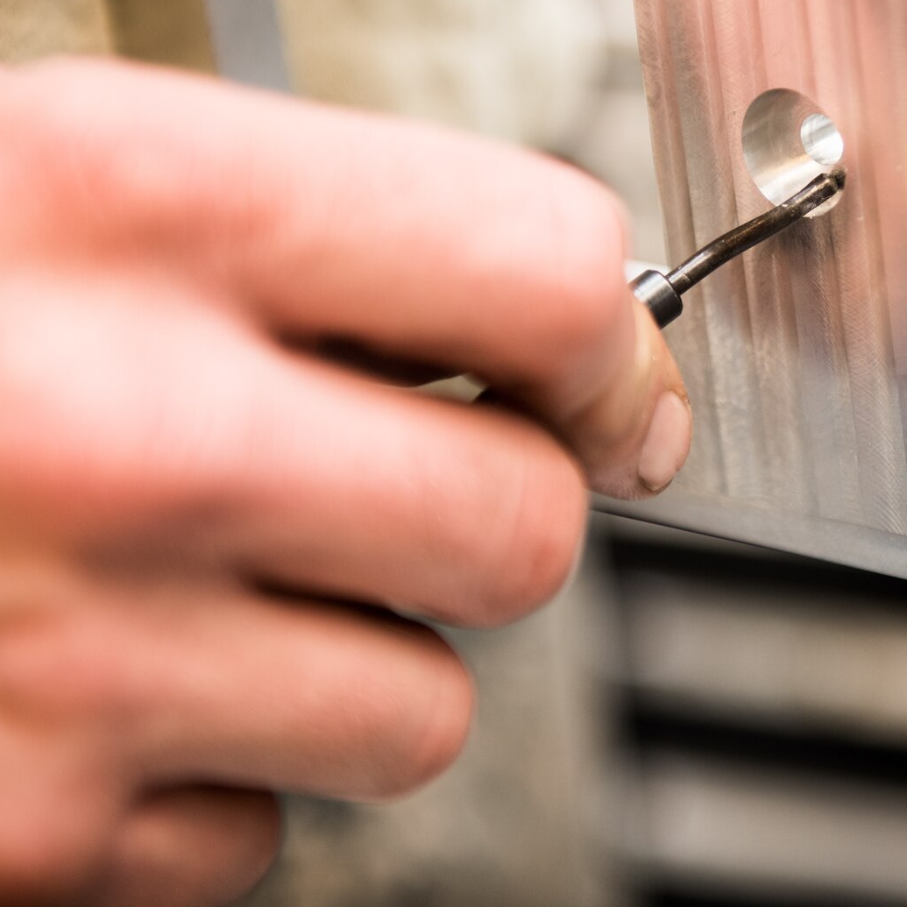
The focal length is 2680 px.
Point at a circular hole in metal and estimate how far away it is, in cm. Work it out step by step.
Position in the image: (789, 145)
Edge pixels: (768, 91), (815, 216)
Span in the image = sqrt((815 - 768)**2 + (216 - 91)**2) = 134 px
Actual span ~ 1.5 cm
Distance = focal length * actual span / span in the image = 2680 * 1.5 / 134 = 30.0 cm
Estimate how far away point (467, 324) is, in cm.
25.2
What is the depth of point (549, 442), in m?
0.266
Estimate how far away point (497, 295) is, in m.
0.251
